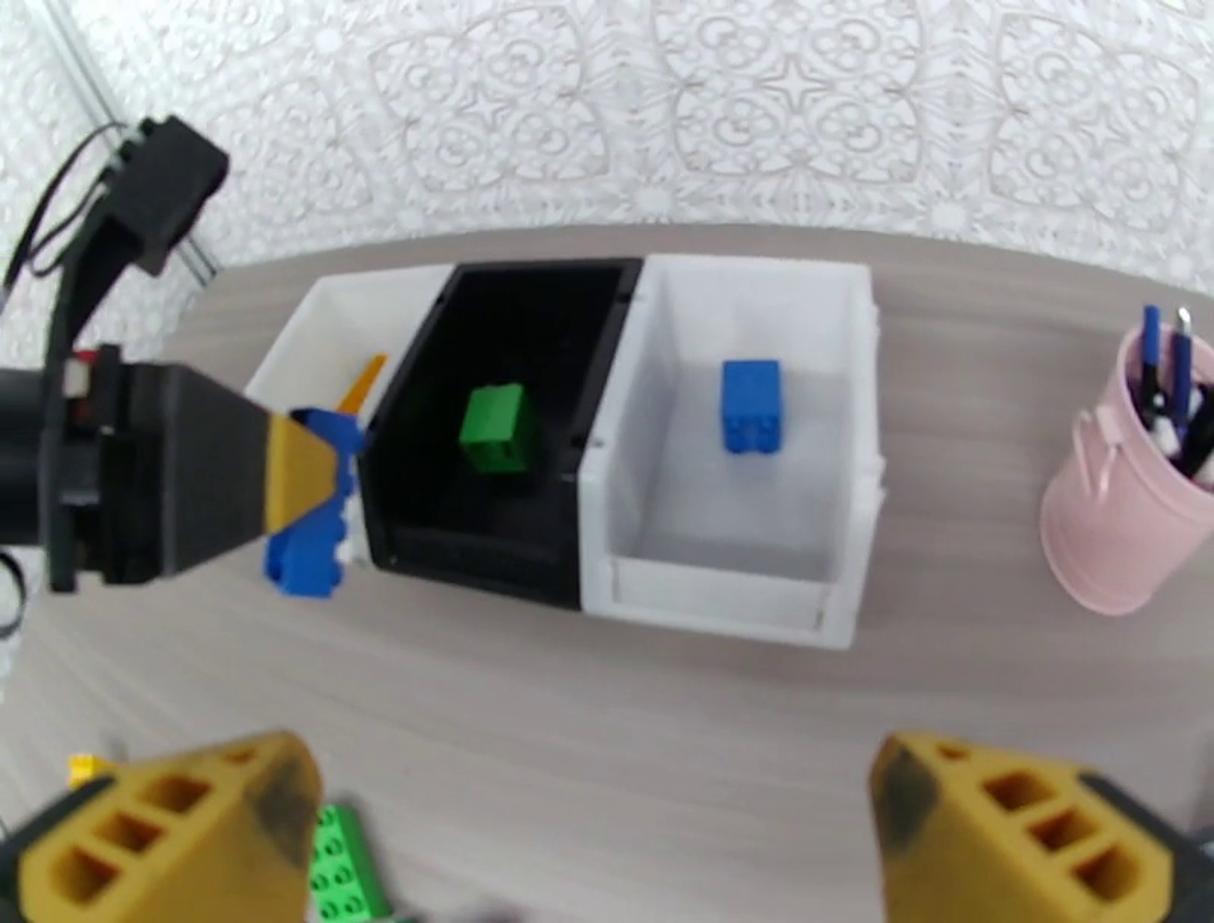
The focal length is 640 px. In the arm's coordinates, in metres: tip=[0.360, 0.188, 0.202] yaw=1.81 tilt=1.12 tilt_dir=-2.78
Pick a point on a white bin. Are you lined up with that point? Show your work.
White bin: pixel (701, 536)
Spot straight below the gripper: (716, 829)
Gap right in the picture ≈ 0.003 m
Gap up in the picture ≈ 0.147 m
Picture right, in the arm's axes = (cos(yaw), sin(yaw)) = (cos(1.81), sin(1.81)) = (-0.237, 0.972)
Picture up, in the arm's axes = (-sin(yaw), cos(yaw)) = (-0.972, -0.237)
Move = gap right × picture right + gap up × picture up = 0.003 × (-0.237, 0.972) + 0.147 × (-0.972, -0.237) = (-0.144, -0.032) m
Target = tip + move = (0.360, 0.188) + (-0.144, -0.032) = (0.216, 0.156) m
Length of the move = √((-0.144)² + (-0.032)²) = 0.148 m
Lined up (within 0.02 m)? 0.148 ≥ 0.02, so no
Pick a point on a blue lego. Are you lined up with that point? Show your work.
Blue lego: pixel (751, 406)
Spot straight below the gripper: (716, 829)
Gap right in the picture ≈ 0.038 m
Gap up in the picture ≈ 0.197 m
Picture right, in the arm's axes = (cos(yaw), sin(yaw)) = (cos(1.81), sin(1.81)) = (-0.237, 0.972)
Picture up, in the arm's axes = (-sin(yaw), cos(yaw)) = (-0.972, -0.237)
Move = gap right × picture right + gap up × picture up = 0.038 × (-0.237, 0.972) + 0.197 × (-0.972, -0.237) = (-0.200, -0.010) m
Target = tip + move = (0.360, 0.188) + (-0.200, -0.010) = (0.160, 0.178) m
Length of the move = √((-0.200)² + (-0.010)²) = 0.200 m
Lined up (within 0.02 m)? 0.200 ≥ 0.02, so no
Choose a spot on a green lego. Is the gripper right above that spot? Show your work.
Green lego: pixel (500, 421)
Spot straight below the gripper: (716, 829)
Gap right in the picture ≈ -0.097 m
Gap up in the picture ≈ 0.212 m
Picture right, in the arm's axes = (cos(yaw), sin(yaw)) = (cos(1.81), sin(1.81)) = (-0.237, 0.972)
Picture up, in the arm's axes = (-sin(yaw), cos(yaw)) = (-0.972, -0.237)
Move = gap right × picture right + gap up × picture up = -0.097 × (-0.237, 0.972) + 0.212 × (-0.972, -0.237) = (-0.183, -0.145) m
Target = tip + move = (0.360, 0.188) + (-0.183, -0.145) = (0.177, 0.043) m
Length of the move = √((-0.183)² + (-0.145)²) = 0.233 m
Lined up (within 0.02 m)? 0.233 ≥ 0.02, so no
